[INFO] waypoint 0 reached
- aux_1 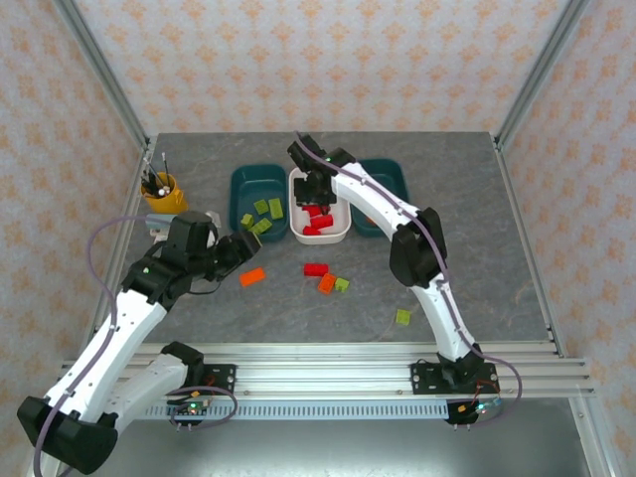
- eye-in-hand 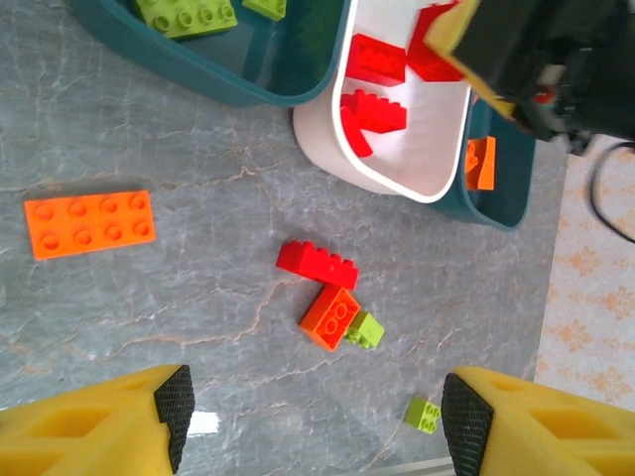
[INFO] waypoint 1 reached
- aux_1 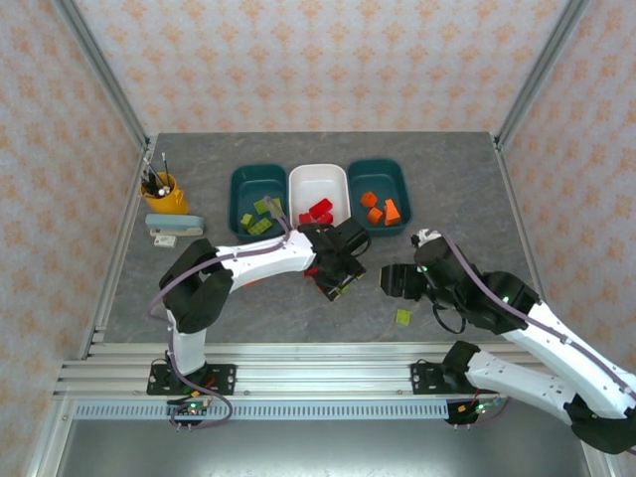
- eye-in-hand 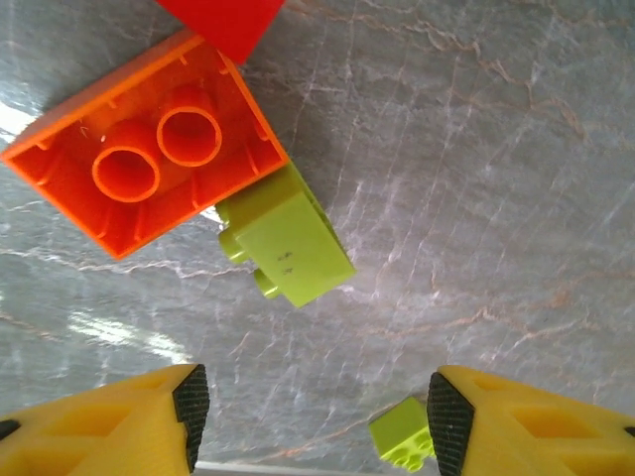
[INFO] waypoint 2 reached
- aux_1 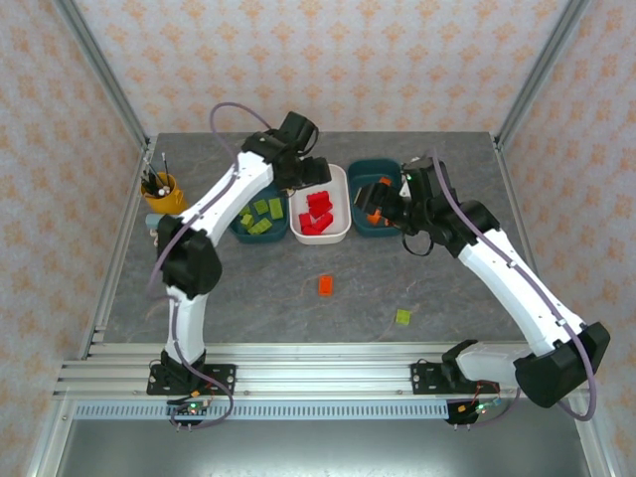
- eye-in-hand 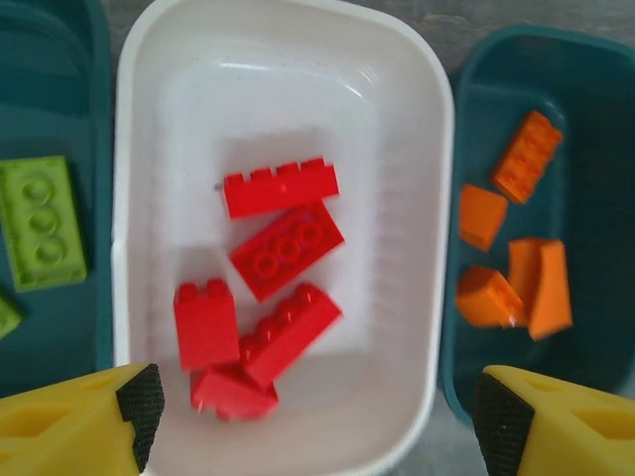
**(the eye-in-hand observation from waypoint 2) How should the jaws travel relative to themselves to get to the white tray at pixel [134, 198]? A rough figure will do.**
left: 3 inches; up: 0 inches; forward: 4 inches

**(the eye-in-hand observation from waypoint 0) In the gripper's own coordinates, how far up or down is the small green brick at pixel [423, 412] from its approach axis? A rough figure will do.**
down: 11 inches

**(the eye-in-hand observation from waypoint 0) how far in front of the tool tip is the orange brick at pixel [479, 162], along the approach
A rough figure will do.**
approximately 15 inches

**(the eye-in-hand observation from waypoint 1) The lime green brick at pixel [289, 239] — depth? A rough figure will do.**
approximately 4 inches

